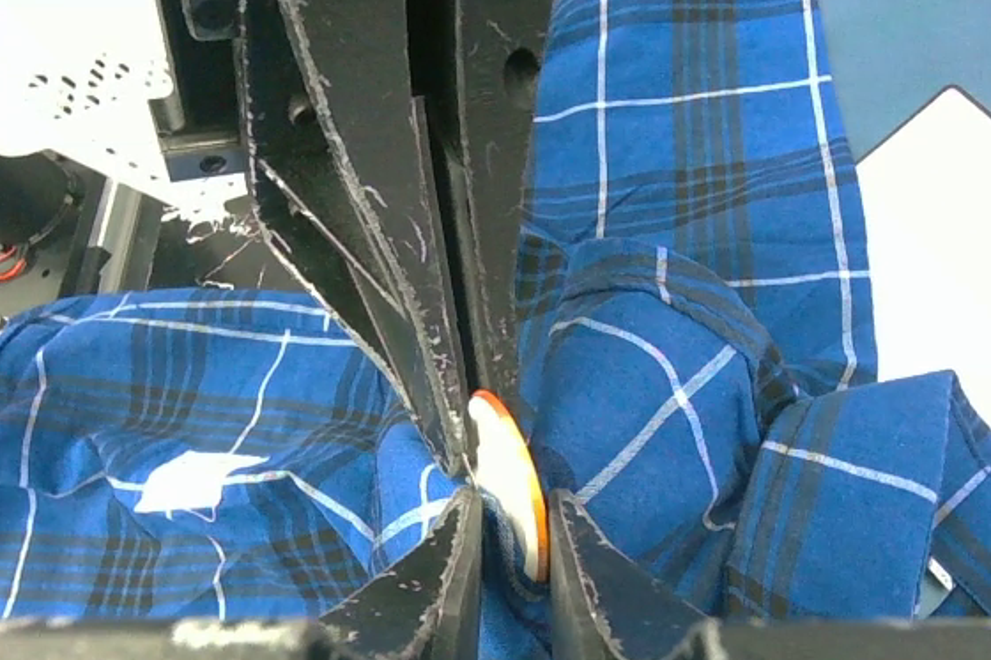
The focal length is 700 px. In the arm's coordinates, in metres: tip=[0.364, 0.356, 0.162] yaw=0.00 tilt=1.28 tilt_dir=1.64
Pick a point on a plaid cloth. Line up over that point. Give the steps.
Plaid cloth: at (703, 402)
Spot straight below the gripper: (515, 501)
Error right in the picture ≈ 0.044 m
Error up in the picture ≈ 0.033 m
Picture right, in the arm's axes = (cos(yaw), sin(yaw)) = (cos(0.00), sin(0.00)) = (1.000, 0.000)
Picture up, in the arm's axes = (-sin(yaw), cos(yaw)) = (0.000, 1.000)
Move = error right × picture right + error up × picture up = 0.044 × (1.000, 0.000) + 0.033 × (0.000, 1.000) = (0.044, 0.033) m
Target = tip + move = (0.364, 0.356) + (0.044, 0.033) = (0.408, 0.389) m
Distance to move = √(0.044² + 0.033²) = 0.055 m
Lined up before moving (within 0.02 m)? 0.055 ≥ 0.02, so no
